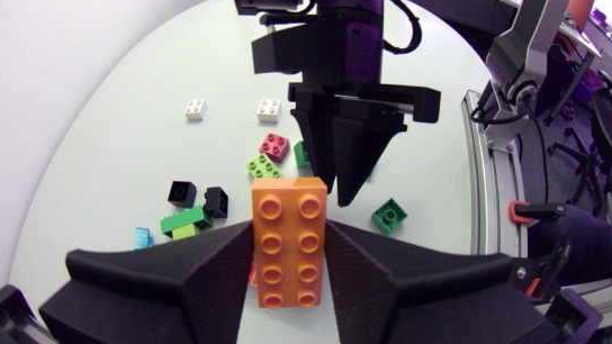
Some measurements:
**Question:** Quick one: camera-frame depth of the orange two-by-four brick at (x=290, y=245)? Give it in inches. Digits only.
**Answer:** 4.3

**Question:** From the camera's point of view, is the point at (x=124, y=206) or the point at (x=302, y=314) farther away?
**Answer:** point at (x=124, y=206)

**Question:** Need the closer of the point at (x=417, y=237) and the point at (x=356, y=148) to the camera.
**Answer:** point at (x=356, y=148)

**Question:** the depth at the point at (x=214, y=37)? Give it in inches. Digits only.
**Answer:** 21.1

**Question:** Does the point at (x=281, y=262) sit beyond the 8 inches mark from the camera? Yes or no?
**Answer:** no

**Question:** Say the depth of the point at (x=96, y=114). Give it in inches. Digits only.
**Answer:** 17.8

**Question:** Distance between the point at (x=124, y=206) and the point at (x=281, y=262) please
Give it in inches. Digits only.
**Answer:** 14.1

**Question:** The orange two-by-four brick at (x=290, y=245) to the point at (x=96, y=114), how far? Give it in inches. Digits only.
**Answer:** 24.7

